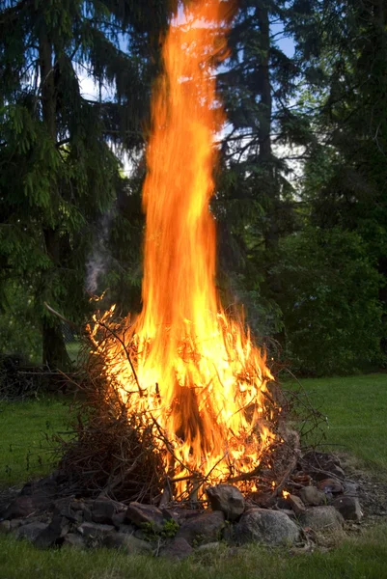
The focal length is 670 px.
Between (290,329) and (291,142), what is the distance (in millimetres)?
5446

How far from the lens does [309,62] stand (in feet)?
61.0

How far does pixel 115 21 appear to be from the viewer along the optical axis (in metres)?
12.3

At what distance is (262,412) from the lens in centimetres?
548

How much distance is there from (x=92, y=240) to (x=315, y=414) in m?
7.47

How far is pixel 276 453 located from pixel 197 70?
20.4 ft

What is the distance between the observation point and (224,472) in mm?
5039

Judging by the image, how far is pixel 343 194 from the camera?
18984mm

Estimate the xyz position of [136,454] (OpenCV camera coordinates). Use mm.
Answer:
(-428, 1245, 5055)

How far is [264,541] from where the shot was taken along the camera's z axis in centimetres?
422

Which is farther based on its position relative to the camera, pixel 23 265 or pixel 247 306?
pixel 247 306

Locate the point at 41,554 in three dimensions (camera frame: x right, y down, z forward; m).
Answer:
(-0.90, 1.56, 3.95)

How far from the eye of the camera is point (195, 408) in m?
5.27

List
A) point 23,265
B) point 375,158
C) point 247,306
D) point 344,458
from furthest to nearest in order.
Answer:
1. point 375,158
2. point 247,306
3. point 23,265
4. point 344,458

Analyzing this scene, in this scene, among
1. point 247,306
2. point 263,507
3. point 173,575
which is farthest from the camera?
point 247,306

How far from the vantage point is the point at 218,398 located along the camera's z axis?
5.33 m

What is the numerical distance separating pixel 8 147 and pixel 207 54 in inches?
153

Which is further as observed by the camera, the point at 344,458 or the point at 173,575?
the point at 344,458

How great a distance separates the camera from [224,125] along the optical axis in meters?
16.7

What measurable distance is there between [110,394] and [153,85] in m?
7.77

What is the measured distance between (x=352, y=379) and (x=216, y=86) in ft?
26.1

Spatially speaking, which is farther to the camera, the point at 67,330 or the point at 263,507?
the point at 67,330

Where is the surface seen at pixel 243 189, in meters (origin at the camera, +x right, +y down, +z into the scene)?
(1.13, -2.24, 15.09)
